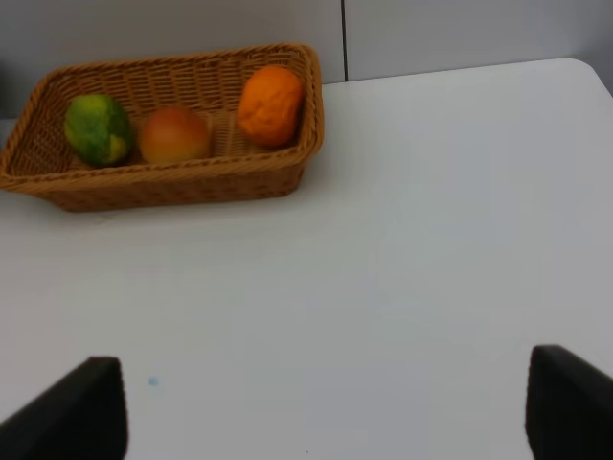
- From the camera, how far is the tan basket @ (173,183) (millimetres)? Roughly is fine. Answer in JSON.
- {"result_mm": 512}
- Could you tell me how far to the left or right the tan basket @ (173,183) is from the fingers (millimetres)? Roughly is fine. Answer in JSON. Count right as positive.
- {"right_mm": -119}
